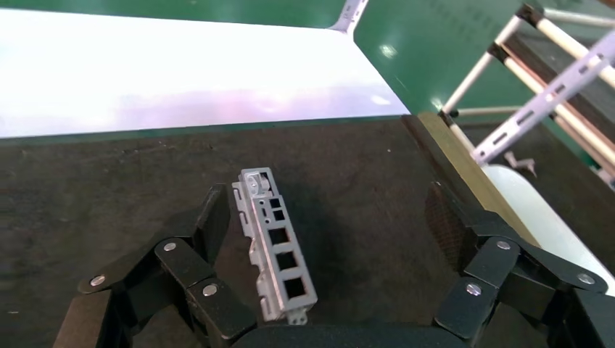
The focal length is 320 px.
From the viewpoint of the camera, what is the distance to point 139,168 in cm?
27.3

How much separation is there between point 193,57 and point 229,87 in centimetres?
8.0

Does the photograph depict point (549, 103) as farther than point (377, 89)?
No

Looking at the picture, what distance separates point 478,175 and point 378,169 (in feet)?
0.418

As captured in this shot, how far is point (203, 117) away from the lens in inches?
17.91

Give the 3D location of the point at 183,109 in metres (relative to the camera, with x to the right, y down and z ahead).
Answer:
(-0.177, -0.096, 0.445)

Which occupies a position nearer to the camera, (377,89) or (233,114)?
(233,114)

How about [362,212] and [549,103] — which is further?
[549,103]

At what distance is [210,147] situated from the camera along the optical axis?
30.8 centimetres

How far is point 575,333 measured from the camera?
8.4 cm

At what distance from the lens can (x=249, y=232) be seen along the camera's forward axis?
0.259 meters

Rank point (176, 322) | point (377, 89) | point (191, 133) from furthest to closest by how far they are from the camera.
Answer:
point (377, 89) > point (191, 133) > point (176, 322)

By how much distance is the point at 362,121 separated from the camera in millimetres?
394

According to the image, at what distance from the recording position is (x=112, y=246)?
0.754 ft

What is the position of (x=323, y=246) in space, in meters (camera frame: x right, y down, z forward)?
(0.014, 0.061, 0.282)

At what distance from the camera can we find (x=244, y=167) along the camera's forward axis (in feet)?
1.004

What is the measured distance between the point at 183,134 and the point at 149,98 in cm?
16.6

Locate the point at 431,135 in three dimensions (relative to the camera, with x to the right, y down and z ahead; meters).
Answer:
(0.158, -0.054, 0.402)

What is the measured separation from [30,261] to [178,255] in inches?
7.28

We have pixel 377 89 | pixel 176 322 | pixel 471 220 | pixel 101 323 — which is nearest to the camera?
pixel 101 323

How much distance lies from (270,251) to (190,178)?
0.355 ft

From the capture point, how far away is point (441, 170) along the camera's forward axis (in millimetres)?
373

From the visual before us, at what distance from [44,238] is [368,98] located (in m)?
0.565
